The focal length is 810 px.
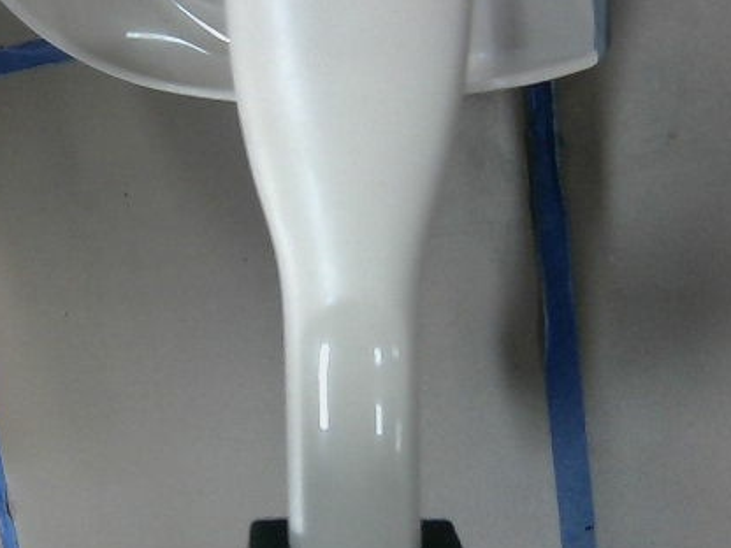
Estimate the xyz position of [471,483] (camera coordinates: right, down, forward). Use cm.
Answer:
(3.3, 6.5, 25.6)

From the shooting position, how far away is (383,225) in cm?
13.9

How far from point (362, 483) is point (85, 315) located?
193 mm

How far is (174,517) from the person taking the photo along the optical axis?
303 mm

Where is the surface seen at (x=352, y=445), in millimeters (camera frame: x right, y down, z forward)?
(-2, 29, 140)

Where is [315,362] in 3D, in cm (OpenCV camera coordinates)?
(-0.9, 1.5, 14.1)

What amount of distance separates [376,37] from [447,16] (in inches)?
0.55

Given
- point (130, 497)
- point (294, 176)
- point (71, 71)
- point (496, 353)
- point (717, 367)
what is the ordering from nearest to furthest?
point (294, 176) → point (717, 367) → point (496, 353) → point (71, 71) → point (130, 497)

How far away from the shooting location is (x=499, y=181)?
23.4 cm

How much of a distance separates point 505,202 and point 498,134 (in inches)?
0.76

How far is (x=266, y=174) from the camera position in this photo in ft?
0.472

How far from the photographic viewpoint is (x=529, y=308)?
23.8cm

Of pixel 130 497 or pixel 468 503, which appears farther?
pixel 130 497

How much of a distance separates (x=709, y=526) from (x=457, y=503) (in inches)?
2.80

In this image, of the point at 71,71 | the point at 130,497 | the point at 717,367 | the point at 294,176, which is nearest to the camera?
the point at 294,176

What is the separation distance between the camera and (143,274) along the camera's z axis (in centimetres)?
28.7

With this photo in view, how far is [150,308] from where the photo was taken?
28.9cm

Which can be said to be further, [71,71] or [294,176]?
[71,71]

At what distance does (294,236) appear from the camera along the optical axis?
5.57 inches

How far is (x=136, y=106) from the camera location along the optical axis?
10.77 inches

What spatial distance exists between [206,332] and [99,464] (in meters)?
0.079

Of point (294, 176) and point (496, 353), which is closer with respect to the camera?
point (294, 176)

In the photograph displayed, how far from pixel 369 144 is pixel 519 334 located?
0.393 ft
